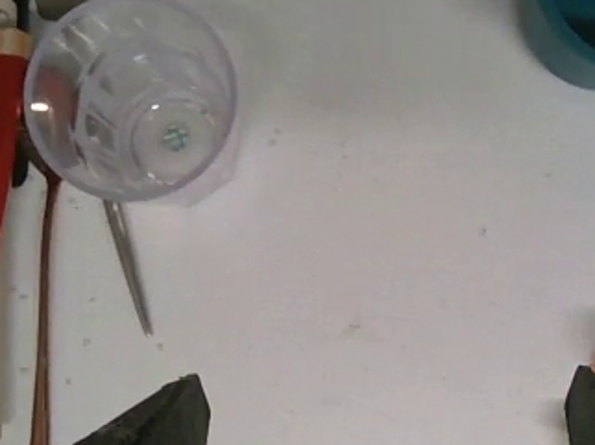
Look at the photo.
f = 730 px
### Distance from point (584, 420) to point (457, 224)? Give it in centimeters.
About 25 cm

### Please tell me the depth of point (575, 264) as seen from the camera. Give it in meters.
About 0.37 m

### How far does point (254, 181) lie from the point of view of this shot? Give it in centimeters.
About 38 cm

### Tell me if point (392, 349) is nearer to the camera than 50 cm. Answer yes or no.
Yes

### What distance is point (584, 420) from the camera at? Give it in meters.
About 0.12 m

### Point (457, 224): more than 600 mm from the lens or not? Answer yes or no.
No

